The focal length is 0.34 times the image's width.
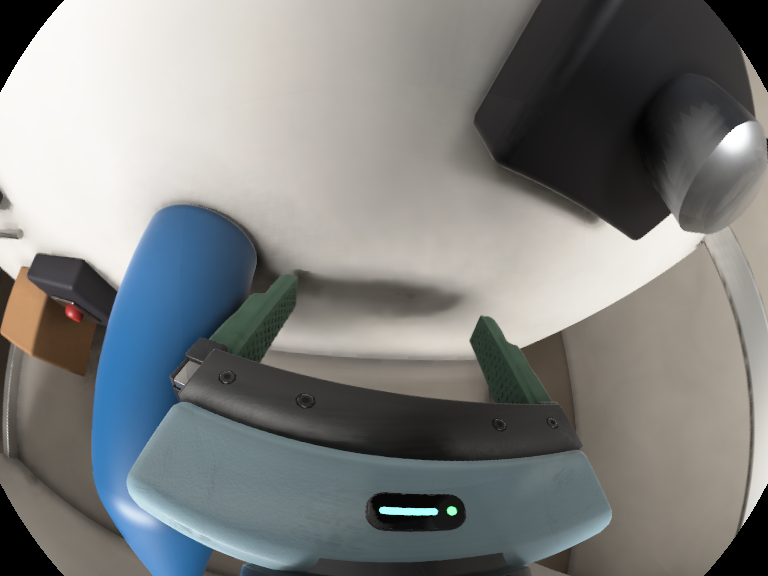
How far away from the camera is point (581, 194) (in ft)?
0.207

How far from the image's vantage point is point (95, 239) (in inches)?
4.05

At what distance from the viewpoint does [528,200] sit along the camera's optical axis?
0.103 meters

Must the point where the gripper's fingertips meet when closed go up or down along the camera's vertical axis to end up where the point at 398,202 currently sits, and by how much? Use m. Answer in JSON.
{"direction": "up", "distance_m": 0.051}

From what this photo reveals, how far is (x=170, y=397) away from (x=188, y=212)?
3.14 inches

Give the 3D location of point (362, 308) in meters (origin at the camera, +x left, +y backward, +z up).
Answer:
(0.018, -0.211, -0.017)

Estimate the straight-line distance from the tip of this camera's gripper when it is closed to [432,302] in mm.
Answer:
62

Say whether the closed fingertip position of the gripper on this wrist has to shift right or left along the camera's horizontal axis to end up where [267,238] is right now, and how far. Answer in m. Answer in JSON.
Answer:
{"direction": "left", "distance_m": 0.065}

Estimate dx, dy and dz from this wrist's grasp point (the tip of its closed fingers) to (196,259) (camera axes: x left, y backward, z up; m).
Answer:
(0.082, 0.063, 0.026)

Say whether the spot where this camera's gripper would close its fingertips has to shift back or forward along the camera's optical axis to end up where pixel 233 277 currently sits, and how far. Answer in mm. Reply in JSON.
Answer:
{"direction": "back", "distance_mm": 46}

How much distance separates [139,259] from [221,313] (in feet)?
0.155

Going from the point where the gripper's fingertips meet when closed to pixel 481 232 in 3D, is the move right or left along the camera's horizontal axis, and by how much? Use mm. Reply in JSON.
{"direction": "right", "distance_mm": 48}

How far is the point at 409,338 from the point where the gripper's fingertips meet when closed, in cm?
14.8

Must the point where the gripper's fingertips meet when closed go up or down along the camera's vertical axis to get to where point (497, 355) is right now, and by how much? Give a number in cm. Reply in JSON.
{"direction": "down", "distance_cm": 2.1}

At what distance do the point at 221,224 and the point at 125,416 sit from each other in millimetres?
92

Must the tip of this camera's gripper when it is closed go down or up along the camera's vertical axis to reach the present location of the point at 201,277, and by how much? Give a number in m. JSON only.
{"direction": "up", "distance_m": 0.018}

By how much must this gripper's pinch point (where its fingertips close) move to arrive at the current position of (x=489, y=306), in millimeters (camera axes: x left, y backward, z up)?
(-89, -62, -2)

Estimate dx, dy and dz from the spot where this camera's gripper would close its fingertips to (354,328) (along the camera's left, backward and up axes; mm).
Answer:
(32, -104, -27)

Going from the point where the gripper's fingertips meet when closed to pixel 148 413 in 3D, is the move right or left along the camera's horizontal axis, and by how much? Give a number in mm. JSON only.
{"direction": "left", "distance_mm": 85}

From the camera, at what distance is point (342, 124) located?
7.4cm
